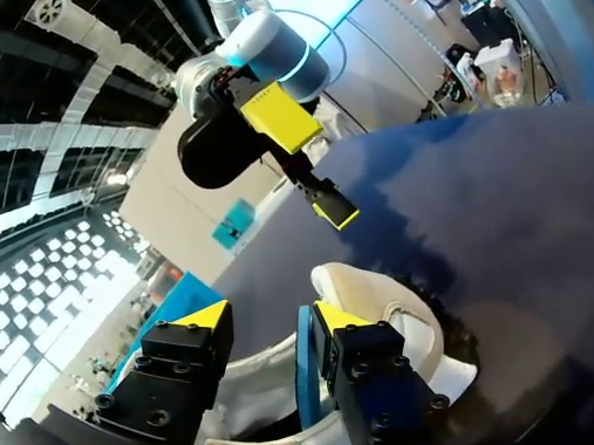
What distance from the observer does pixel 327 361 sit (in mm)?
81

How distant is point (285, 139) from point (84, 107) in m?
5.68

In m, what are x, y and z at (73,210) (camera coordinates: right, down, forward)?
(-6.650, -0.256, 5.163)

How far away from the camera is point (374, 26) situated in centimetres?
167.7

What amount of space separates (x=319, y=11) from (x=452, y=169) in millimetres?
1679

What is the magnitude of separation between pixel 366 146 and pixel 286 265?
0.35 meters

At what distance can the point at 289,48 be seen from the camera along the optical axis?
0.30m

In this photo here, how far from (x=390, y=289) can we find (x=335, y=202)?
3.94 inches

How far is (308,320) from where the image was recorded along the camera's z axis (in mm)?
109

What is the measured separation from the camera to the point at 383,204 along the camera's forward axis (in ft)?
1.17

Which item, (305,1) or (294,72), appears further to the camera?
(305,1)

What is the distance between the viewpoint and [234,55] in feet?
0.94

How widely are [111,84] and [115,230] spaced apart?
4189mm

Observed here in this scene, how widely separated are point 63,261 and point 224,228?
6.62m

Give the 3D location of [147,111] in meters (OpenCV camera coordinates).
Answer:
(-4.148, -3.081, 5.496)

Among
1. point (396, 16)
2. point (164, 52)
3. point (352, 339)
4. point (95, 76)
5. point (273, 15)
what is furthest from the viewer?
point (164, 52)

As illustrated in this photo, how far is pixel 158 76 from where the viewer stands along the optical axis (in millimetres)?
4620

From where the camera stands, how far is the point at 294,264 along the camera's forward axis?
480mm

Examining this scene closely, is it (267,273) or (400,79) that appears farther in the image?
(400,79)

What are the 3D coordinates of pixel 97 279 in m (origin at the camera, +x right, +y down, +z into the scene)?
(-5.457, 1.700, 5.120)

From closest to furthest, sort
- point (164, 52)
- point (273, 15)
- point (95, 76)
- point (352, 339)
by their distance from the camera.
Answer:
1. point (352, 339)
2. point (273, 15)
3. point (95, 76)
4. point (164, 52)

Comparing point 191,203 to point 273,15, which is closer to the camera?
point 273,15

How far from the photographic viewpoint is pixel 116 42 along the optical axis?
106.46 inches
